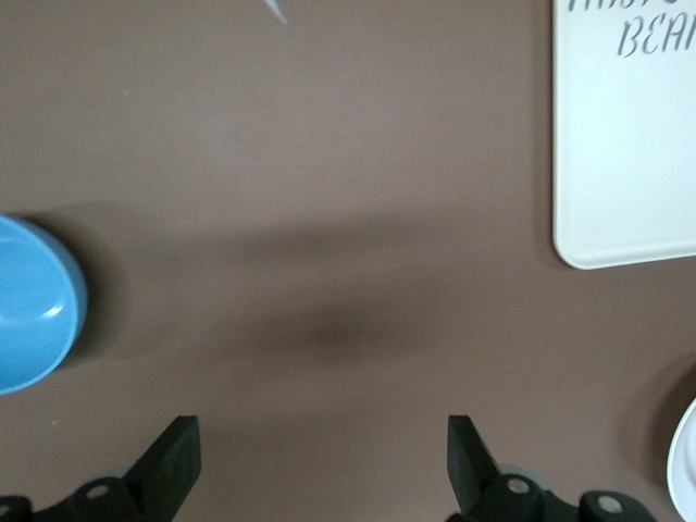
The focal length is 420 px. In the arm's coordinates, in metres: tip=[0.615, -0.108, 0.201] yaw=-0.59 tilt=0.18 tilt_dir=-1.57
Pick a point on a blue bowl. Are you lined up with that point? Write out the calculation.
Blue bowl: pixel (41, 280)
Going straight down, the gripper lands at: (315, 282)
Offset right in the picture ≈ -0.213 m
Offset up in the picture ≈ 0.016 m
Picture right, in the arm's axes = (cos(yaw), sin(yaw)) = (cos(-0.59), sin(-0.59)) = (0.831, -0.556)
Picture up, in the arm's axes = (-sin(yaw), cos(yaw)) = (0.556, 0.831)
Move = offset right · picture right + offset up · picture up = -0.213 · (0.831, -0.556) + 0.016 · (0.556, 0.831) = (-0.168, 0.132) m
Goal = tip + move = (0.615, -0.108) + (-0.168, 0.132) = (0.447, 0.024) m
Length of the move = √((-0.168)² + 0.132²) = 0.214 m
Lined up (within 0.02 m)? 0.214 ≥ 0.02, so no
